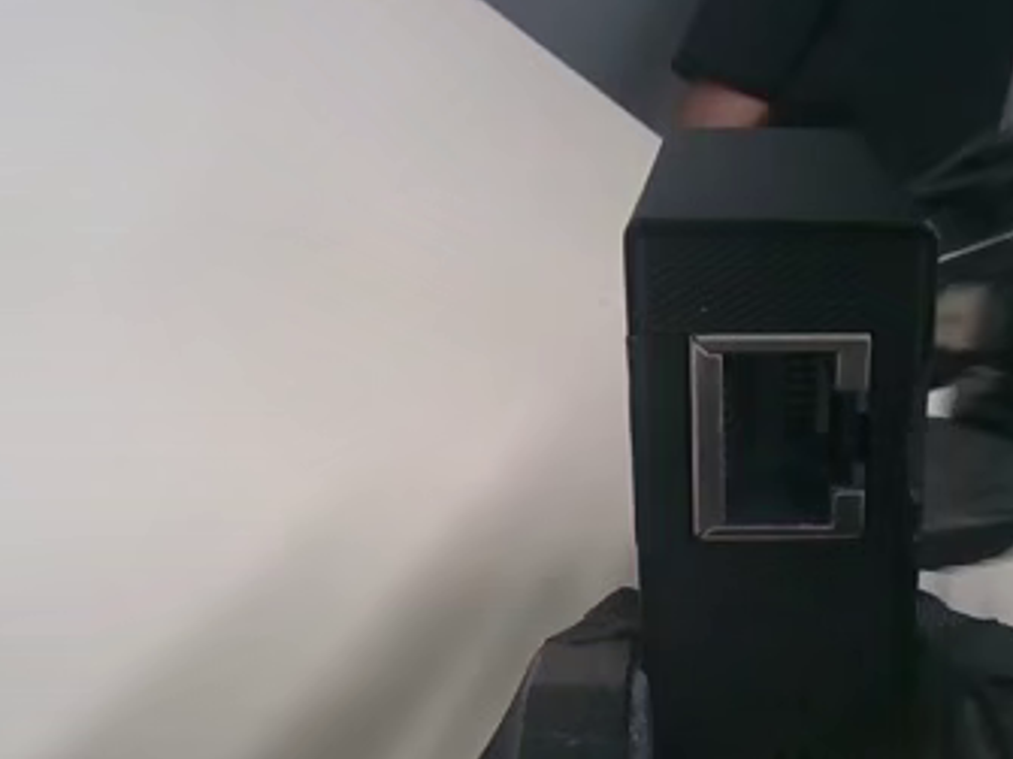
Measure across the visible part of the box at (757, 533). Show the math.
Actual size ≈ 2.0 cm
Edge pixels: (636, 533), (911, 533)
Size in the image = 911 - 636 = 275 px
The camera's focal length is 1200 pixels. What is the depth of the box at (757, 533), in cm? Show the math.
Depth = focal length * actual size / size in the image = 1200 * 2.0 / 275 = 8.7 cm
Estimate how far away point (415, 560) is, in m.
0.26
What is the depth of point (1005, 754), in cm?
7.2
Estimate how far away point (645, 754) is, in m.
0.08
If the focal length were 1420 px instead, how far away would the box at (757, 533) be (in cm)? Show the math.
Depth = focal length * actual size / size in the image = 1420 * 2.0 / 275 = 10.3 cm
